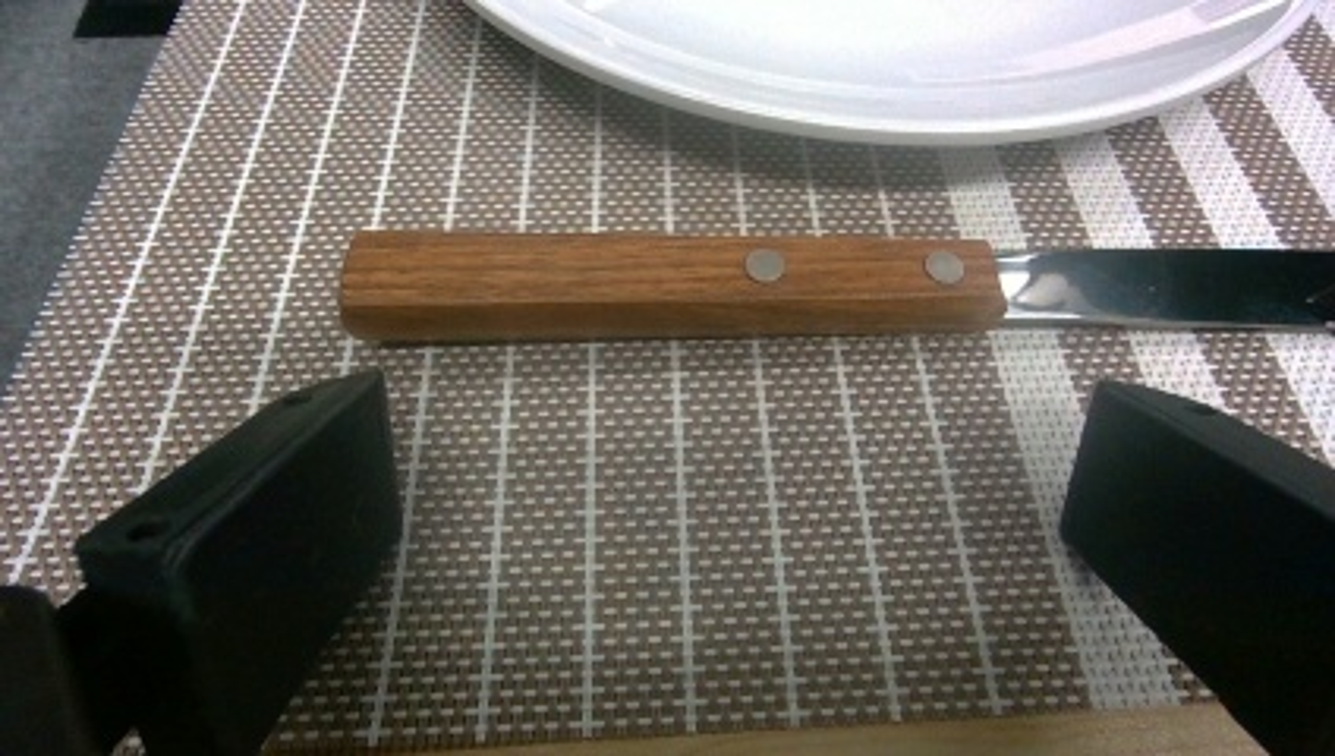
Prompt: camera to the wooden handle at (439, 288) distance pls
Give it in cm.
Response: about 9.8 cm

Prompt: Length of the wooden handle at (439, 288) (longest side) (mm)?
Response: about 96 mm

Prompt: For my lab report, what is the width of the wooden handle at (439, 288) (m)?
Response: about 0.014 m

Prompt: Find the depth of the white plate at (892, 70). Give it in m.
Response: about 0.132 m

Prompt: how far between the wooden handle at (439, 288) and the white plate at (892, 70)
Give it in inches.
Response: about 3.8 in

